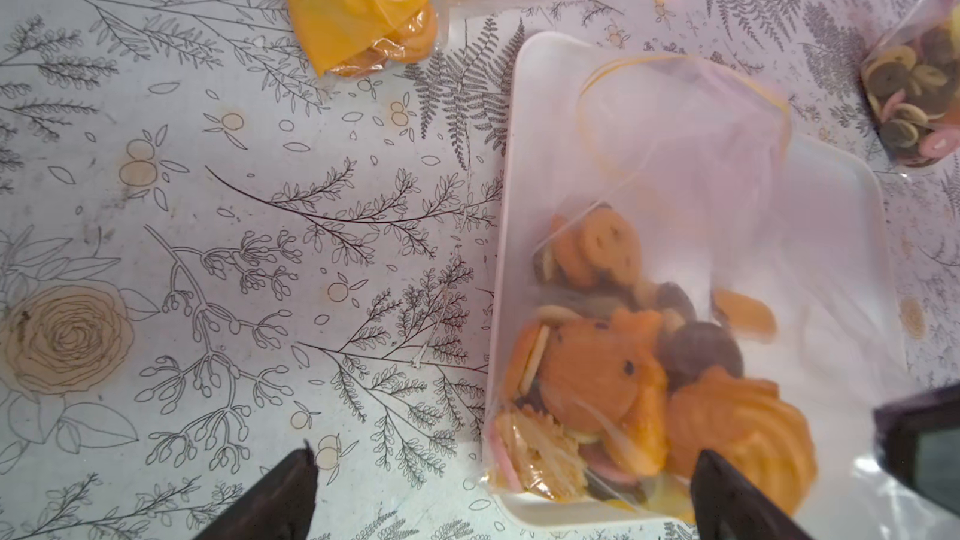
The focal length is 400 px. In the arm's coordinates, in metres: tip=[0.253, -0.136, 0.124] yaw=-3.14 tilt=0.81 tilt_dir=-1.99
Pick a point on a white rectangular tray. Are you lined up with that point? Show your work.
White rectangular tray: pixel (844, 211)
Spot straight below the gripper: (417, 405)
Error right in the image ≈ 0.378 m
Error up in the image ≈ 0.136 m
Image right, in the arm's axes = (cos(yaw), sin(yaw)) = (cos(-3.14), sin(-3.14)) = (-1.000, -0.002)
Image up, in the arm's axes = (-sin(yaw), cos(yaw)) = (0.002, -1.000)
Move = error right × image right + error up × image up = 0.378 × (-1.000, -0.002) + 0.136 × (0.002, -1.000) = (-0.378, -0.137) m
New position = tip + move = (0.253, -0.136) + (-0.378, -0.137) = (-0.125, -0.273) m
Distance to move = √((-0.378)² + (-0.137)²) = 0.402 m
Lined up (within 0.02 m)? 0.402 ≥ 0.02, so no
